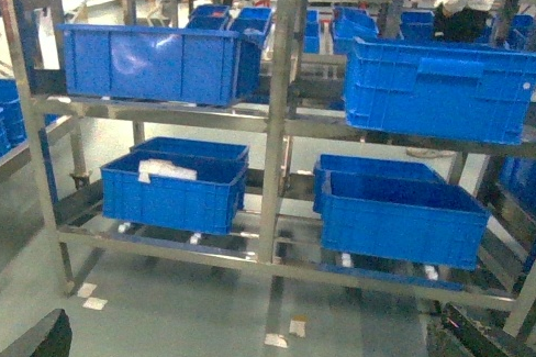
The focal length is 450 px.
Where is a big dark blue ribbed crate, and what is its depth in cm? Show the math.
Position in the image: (422, 222)
Edge pixels: (323, 208), (484, 230)
Size in pixels = √((484 − 323)² + (230 − 208)²) = 162 px
Actual size ≈ 42.8 cm
Distance = focal length × actual size / size in pixels = 450 × 42.8 / 162 = 118.9 cm
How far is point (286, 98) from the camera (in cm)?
101.0
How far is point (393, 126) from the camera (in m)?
0.901
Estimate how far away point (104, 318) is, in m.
1.447
